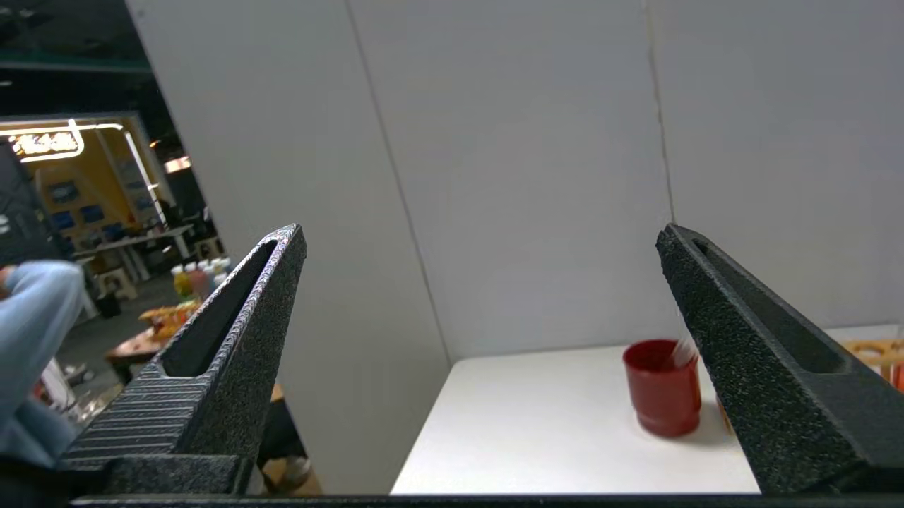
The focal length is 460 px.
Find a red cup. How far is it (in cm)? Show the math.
Location: (664, 385)
Edge pixels: (658, 339), (665, 436)
Span in the image = √((665 - 658)² + (436 - 339)²) = 97 px
True span ≈ 11.2 cm
Distance = focal length × true span / span in the image = 460 × 11.2 / 97 = 53.1 cm
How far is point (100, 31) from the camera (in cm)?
404.2
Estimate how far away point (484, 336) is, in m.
0.817
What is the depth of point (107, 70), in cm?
407.5
